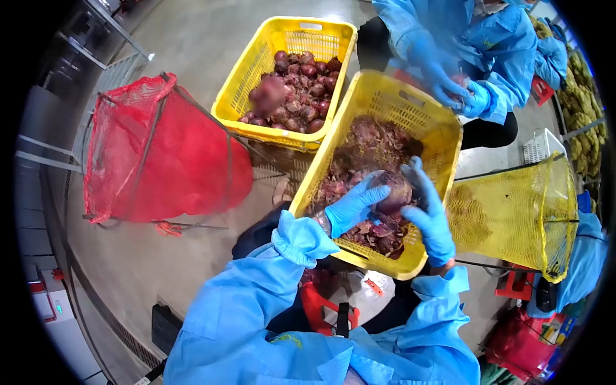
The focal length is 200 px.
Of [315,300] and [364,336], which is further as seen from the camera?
[315,300]

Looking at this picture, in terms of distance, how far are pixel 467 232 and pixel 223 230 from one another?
0.965m

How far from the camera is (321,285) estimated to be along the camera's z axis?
0.739 meters

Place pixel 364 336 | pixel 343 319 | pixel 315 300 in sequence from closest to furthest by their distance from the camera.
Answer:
1. pixel 364 336
2. pixel 343 319
3. pixel 315 300

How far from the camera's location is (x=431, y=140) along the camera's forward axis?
722mm

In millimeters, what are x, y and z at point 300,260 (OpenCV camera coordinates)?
(-22, 117, 308)

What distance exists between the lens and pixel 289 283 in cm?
32.1

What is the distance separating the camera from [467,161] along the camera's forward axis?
804 mm

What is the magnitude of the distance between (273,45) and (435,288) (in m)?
1.100

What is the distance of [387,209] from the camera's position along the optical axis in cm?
31.6

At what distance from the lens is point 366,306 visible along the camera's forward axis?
2.517ft

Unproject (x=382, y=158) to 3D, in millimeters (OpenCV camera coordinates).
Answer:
(299, -130, 816)

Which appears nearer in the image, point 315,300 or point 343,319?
point 343,319

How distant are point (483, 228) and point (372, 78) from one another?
0.596 m

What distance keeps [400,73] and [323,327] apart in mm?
1101

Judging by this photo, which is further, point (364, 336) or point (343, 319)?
point (343, 319)

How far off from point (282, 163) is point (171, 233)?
55.7cm

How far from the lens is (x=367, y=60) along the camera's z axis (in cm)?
55.6

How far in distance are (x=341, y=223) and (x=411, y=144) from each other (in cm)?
66.5

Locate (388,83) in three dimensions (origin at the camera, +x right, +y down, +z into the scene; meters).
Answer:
(0.256, -0.357, 0.570)

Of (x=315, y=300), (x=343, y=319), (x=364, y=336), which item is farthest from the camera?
(x=315, y=300)

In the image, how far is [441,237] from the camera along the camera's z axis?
272mm

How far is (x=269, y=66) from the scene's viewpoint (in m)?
0.817
